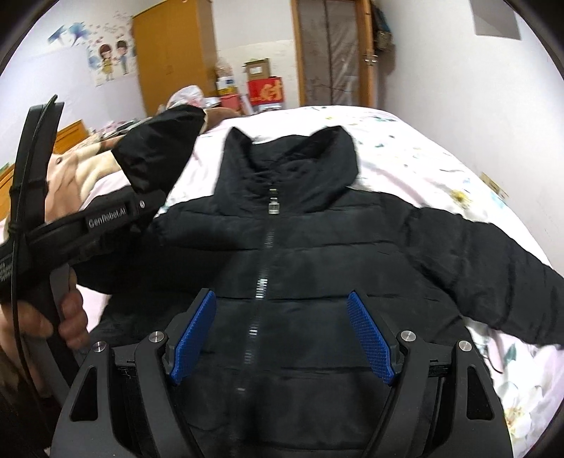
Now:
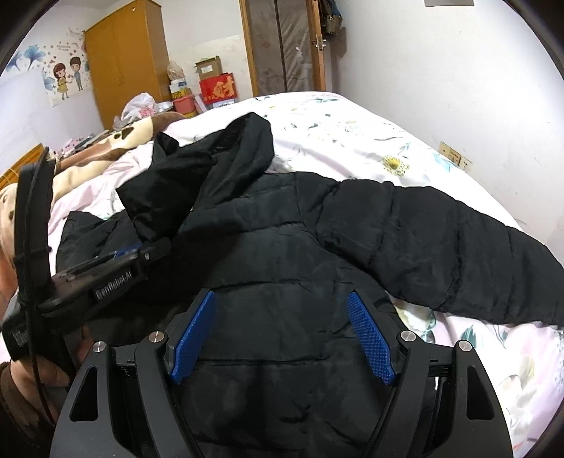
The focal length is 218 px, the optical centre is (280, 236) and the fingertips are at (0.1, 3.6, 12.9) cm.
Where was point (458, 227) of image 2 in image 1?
[511, 261]
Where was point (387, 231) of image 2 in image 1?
[464, 259]
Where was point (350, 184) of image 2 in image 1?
[430, 212]
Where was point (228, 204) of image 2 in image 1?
[321, 214]
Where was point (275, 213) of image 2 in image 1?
[369, 230]
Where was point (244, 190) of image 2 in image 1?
[332, 203]
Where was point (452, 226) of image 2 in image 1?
[507, 259]
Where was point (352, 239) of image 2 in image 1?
[440, 263]
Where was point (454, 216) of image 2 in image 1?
[509, 252]
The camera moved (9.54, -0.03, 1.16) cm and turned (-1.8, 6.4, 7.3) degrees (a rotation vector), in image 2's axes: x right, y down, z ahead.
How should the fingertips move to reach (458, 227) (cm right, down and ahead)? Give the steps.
Match in image 1: (511, 261)
Lens distortion: too large to triangulate
Depth ≈ 19.1 cm
Right of the camera ≈ 20.7 cm
Down from the camera ≈ -1.1 cm
From the fingertips = (right, down, depth) - fingertips = (20.7, -1.1, 19.1) - (0.1, 3.6, 12.9) = (20.6, -4.7, 6.2) cm
Between the fingers? no
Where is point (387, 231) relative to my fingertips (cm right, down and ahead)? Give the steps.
Match in image 1: (464, 259)
Lens distortion: too large to triangulate
Depth ≈ 21.7 cm
Right of the camera ≈ 11.6 cm
Down from the camera ≈ -0.6 cm
From the fingertips = (right, down, depth) - fingertips = (11.6, -0.6, 21.7) - (0.1, 3.6, 12.9) = (11.5, -4.2, 8.8) cm
Between the fingers? no
